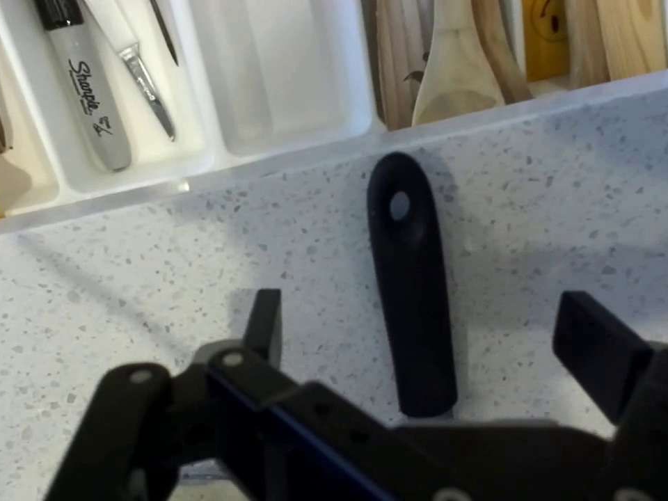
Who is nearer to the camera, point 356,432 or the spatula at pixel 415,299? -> Point 356,432 is nearer.
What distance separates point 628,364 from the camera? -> 12.6 centimetres, roughly.
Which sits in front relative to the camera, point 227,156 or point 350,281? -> Going with point 350,281.
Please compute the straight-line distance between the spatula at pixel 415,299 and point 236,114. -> Straight line: 19.6 centimetres.
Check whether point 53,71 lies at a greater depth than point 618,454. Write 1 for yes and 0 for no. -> 1
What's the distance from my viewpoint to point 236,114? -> Maybe 33.3 centimetres.
